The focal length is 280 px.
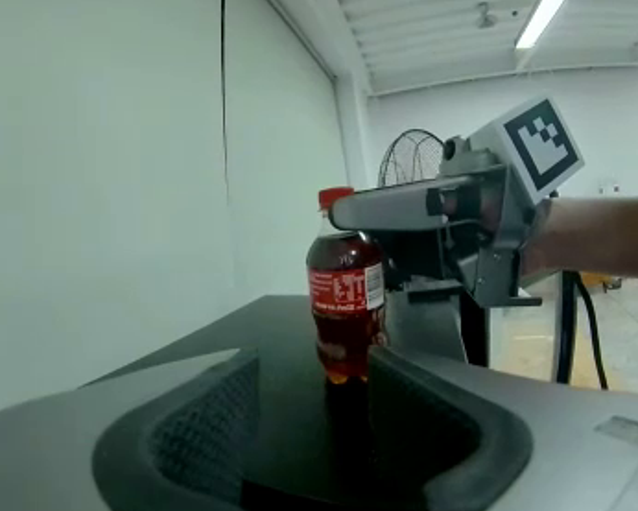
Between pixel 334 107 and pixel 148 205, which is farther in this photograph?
pixel 334 107

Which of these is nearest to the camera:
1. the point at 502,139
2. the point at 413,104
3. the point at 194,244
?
the point at 502,139

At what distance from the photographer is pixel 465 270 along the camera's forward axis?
0.202 m

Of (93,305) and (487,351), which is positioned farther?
(93,305)

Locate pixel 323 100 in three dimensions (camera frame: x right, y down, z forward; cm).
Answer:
(4.1, -131.1, 212.4)

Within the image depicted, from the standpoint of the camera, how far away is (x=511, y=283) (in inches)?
7.67

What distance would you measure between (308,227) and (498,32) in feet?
9.279

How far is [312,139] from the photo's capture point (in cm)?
181.8

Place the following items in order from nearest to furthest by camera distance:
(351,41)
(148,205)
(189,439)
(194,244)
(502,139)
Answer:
1. (189,439)
2. (502,139)
3. (148,205)
4. (194,244)
5. (351,41)

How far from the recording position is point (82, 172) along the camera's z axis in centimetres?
48.4

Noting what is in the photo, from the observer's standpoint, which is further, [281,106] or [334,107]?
[334,107]

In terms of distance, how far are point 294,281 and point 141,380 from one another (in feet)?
4.561

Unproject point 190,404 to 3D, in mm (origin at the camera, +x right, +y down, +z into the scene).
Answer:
(-36, 43, 72)

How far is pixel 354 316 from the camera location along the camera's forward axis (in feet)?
0.672

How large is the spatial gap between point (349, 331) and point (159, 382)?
0.494ft

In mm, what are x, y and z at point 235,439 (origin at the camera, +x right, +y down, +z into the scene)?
(-30, 68, 93)

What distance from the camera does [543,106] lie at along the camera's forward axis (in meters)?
0.148

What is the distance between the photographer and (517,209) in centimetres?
16.4

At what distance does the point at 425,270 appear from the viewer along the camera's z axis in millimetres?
235

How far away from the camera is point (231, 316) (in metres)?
0.447

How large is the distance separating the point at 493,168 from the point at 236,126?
108.2cm

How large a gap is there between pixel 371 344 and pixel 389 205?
10.9 centimetres

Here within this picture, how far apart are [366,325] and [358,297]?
0.080ft
